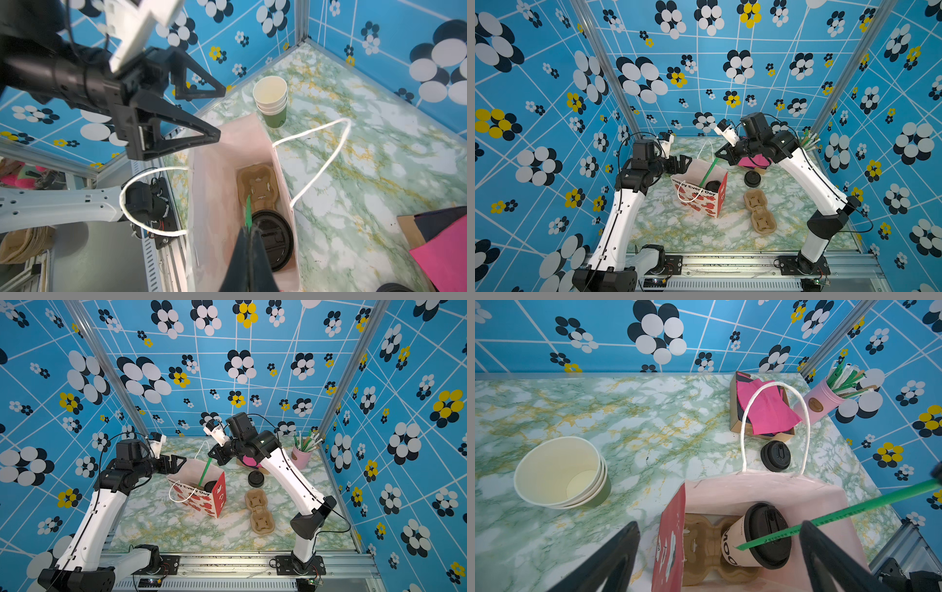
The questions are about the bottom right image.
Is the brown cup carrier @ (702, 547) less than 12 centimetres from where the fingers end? No
